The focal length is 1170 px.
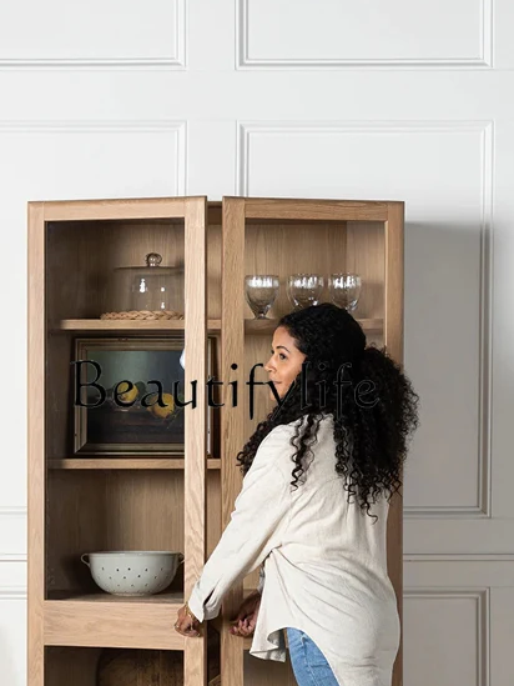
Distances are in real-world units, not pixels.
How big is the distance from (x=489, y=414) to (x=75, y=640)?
128 centimetres

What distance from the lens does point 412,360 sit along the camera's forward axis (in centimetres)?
326

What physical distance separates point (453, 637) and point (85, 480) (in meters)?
1.11

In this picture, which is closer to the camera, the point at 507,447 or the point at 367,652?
the point at 367,652

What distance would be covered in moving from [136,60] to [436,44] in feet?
2.71

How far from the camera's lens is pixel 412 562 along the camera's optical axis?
3.21 meters

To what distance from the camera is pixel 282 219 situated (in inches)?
113

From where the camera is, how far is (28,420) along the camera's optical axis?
2877mm

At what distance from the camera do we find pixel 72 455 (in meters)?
2.92

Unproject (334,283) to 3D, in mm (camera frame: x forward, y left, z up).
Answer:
(2925, -192, 147)

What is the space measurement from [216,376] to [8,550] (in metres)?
0.81

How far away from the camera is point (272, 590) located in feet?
8.60

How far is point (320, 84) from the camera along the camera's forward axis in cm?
330

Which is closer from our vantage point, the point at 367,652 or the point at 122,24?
the point at 367,652

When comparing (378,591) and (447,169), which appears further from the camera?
(447,169)

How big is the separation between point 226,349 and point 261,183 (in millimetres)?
629

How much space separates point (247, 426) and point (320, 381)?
0.94ft

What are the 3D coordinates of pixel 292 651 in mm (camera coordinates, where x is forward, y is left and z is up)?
(2583, -80, -688)

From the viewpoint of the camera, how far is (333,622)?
252 cm

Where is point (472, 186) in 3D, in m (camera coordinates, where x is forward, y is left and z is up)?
(3.30, -0.59, 0.43)

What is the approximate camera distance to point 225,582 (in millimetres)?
2627
